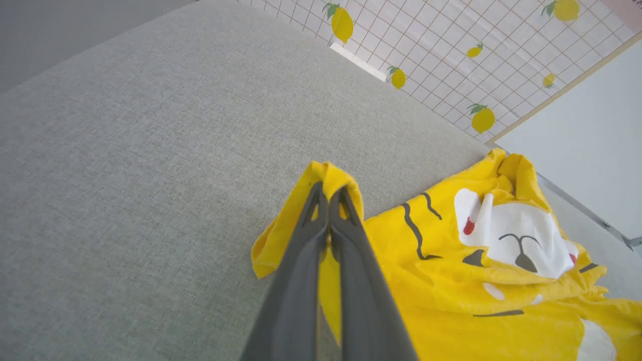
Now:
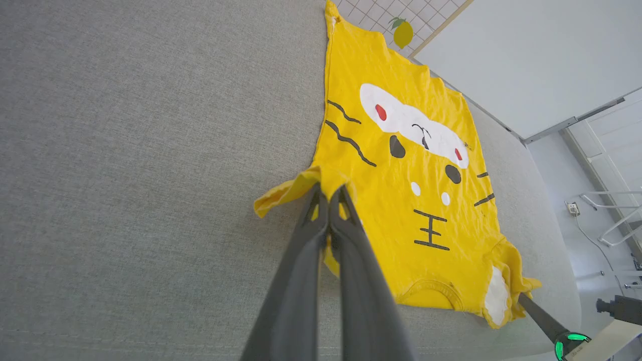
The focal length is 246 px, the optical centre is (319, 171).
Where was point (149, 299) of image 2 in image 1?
out of view
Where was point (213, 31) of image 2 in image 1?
[307, 147]
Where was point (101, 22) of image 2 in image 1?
[197, 138]
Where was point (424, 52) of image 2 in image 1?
[507, 138]
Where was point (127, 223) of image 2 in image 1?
out of view
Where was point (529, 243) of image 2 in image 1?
out of view
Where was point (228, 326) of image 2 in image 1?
out of view
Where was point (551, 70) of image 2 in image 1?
out of view
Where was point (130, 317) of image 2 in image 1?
out of view
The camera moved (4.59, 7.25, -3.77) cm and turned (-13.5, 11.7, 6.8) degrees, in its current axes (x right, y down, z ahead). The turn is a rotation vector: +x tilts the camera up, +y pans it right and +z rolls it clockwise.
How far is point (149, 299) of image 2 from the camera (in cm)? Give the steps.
Same point in image 1: out of view, so can't triangulate
Estimated depth ≈ 16.1 cm
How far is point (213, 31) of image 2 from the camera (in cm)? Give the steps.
Same point in image 1: (307, 147)
Lens distortion: small
With the camera's turn undone = (307, 147) rotated by (13.5, -11.7, -6.8) degrees = (247, 89)
Shift in y = 89 - 31 = 58 px
Pixels from centre = 89 - 171 = -82 px
Depth = (focal length × move down - pixels from centre × move ahead) / shift = (246 × 7.25 - (-82) × (-3.77)) / 58 = (1783.5 - 309.14) / 58 = 1474.36 / 58 = 25.4 cm
